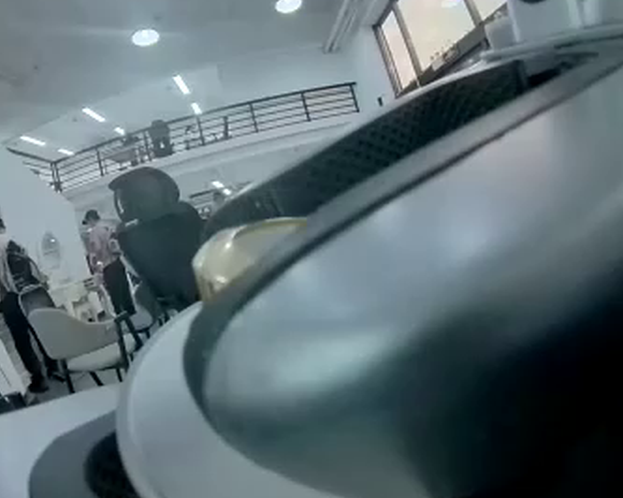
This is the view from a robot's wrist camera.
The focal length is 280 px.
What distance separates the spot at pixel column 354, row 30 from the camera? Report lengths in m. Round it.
5.25 m
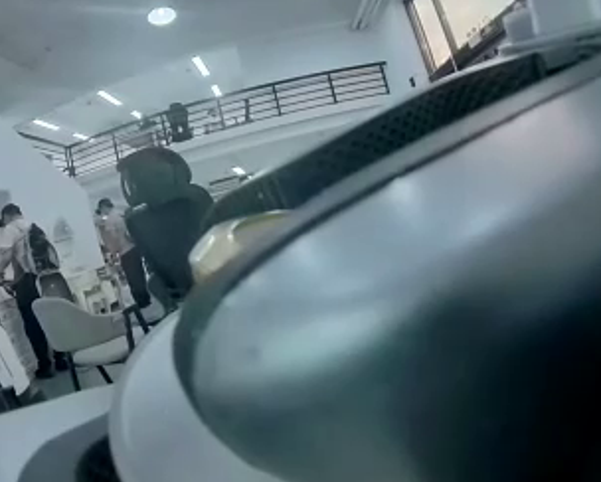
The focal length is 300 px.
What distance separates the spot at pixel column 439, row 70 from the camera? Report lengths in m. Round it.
4.62 m
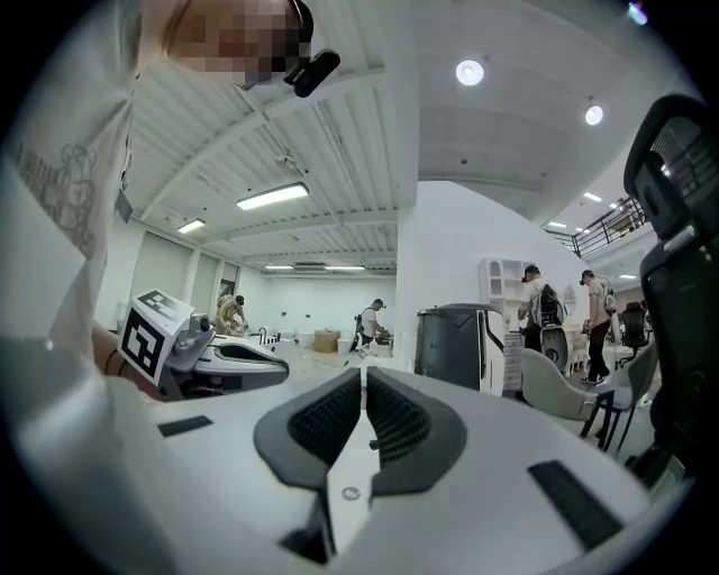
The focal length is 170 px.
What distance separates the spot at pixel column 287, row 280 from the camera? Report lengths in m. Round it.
5.30 m
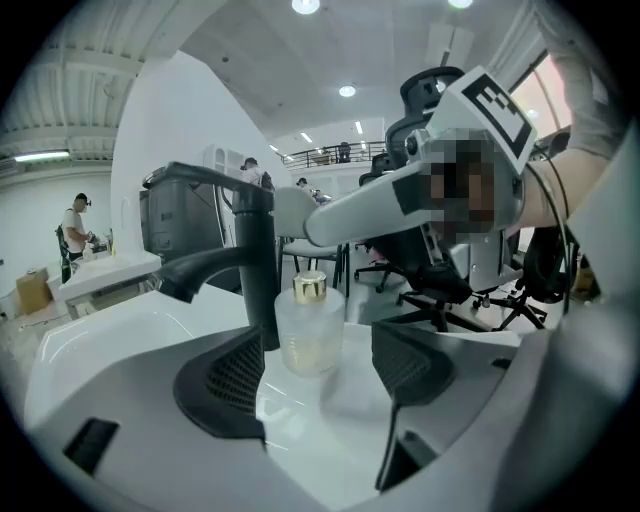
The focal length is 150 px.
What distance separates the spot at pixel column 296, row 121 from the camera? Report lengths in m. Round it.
5.11 m
